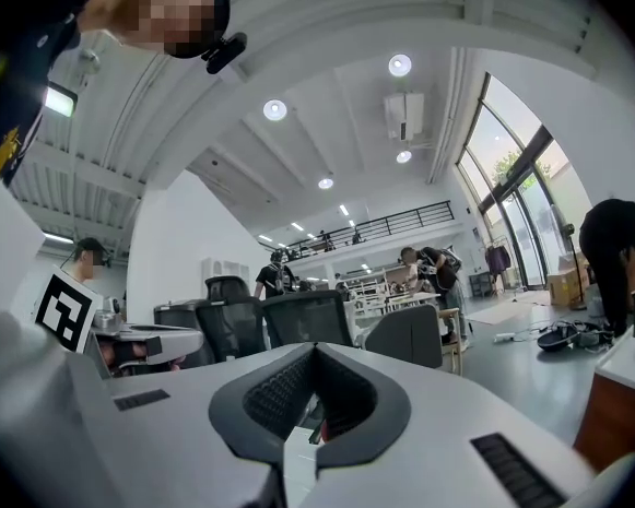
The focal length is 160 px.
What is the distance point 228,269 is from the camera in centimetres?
281.3

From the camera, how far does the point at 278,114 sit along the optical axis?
2749 millimetres

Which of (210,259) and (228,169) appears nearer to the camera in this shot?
(210,259)

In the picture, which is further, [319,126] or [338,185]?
[338,185]

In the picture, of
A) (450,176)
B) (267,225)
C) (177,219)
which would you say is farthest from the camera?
(267,225)

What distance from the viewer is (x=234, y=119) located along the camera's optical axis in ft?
3.309

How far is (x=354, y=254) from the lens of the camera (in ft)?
17.373

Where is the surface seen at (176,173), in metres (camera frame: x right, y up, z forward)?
(-1.377, 0.803, 1.250)

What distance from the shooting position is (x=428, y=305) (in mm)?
707

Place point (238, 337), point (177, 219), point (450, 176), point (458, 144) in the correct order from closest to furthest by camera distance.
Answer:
point (238, 337) → point (177, 219) → point (458, 144) → point (450, 176)

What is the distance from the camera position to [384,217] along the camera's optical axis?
5.214 metres

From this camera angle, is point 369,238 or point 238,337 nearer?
point 238,337

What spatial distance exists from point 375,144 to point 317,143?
1.743m

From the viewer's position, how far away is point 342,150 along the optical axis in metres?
4.468

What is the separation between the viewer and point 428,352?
2.241 ft

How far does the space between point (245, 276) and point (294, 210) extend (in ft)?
11.472

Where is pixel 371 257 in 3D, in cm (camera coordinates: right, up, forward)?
(177.3, -10.4, 532.1)

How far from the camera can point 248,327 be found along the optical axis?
931mm

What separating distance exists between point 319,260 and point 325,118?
426.4cm

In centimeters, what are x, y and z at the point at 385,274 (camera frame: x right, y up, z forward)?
(208.1, -63.2, 483.1)

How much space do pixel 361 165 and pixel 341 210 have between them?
5.501 feet

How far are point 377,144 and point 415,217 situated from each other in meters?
2.585

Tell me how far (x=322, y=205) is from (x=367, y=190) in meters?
1.636
